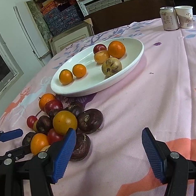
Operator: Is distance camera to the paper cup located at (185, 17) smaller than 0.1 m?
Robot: no
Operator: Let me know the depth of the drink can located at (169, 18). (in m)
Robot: 0.338 m
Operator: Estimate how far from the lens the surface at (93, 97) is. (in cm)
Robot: 25.6 cm
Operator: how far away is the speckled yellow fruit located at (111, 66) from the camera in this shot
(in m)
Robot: 0.240 m
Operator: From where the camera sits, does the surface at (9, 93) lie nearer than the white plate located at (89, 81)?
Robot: no
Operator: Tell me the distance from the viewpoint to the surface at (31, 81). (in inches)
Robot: 21.3 in
